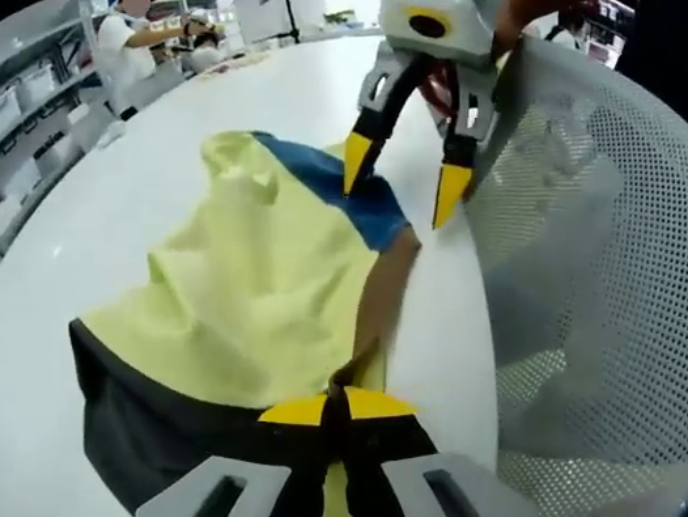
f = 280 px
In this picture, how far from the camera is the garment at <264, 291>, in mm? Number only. 175
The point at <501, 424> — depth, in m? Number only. 0.114
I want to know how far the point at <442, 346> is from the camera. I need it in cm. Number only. 14.9
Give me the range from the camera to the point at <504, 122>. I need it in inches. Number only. 8.1
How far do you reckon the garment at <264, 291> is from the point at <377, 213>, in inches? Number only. 4.1
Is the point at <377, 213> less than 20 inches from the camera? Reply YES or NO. YES.
